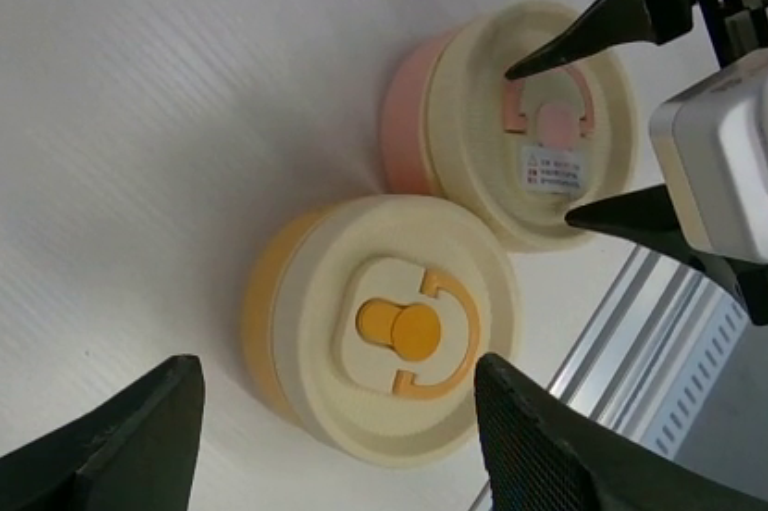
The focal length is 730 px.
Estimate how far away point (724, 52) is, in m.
0.245
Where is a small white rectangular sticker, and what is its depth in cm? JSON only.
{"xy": [546, 169], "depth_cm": 33.2}
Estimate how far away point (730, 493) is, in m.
0.081
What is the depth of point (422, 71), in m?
0.340
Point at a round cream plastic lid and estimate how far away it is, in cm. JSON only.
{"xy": [398, 293], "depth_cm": 29.9}
